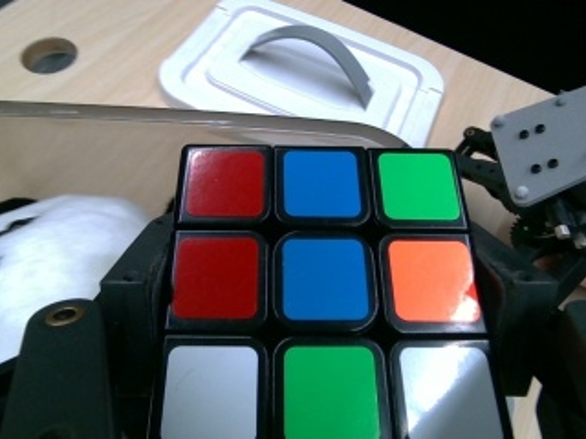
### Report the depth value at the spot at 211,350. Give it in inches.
2.7 inches

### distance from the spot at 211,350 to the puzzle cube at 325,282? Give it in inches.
0.9 inches

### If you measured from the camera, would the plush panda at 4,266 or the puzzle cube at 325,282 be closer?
The puzzle cube

